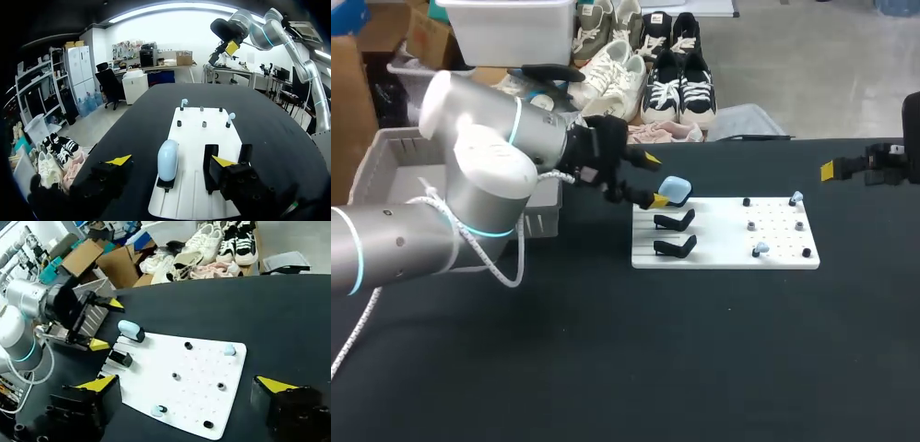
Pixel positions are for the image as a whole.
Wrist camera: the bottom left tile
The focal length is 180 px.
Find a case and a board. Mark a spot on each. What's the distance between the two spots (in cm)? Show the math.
Case: pixel (130, 329), depth ~ 34.1 cm
Board: pixel (192, 380), depth ~ 27.3 cm
Offset in the image plane ~ 14.1 cm
Depth offset = 34.1 - 27.3 = 6.8 cm
Distance = sqrt(offset in the image plane**2 + depth offset**2) = sqrt(14.1**2 + 6.8**2) = 15.7 cm
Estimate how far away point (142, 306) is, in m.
0.48
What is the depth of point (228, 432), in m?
0.20
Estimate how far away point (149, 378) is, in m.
0.31
